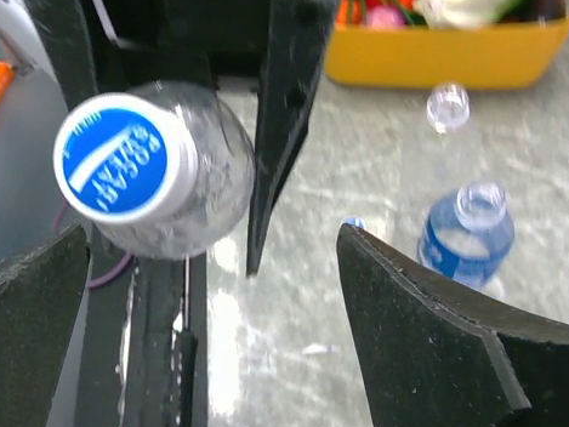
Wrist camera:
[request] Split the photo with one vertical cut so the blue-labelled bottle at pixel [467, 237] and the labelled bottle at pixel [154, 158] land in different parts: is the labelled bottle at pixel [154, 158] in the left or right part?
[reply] left
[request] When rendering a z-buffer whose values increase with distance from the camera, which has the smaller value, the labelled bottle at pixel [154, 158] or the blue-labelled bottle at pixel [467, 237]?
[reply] the labelled bottle
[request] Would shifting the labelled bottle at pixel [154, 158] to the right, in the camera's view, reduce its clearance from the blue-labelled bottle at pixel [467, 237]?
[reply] yes
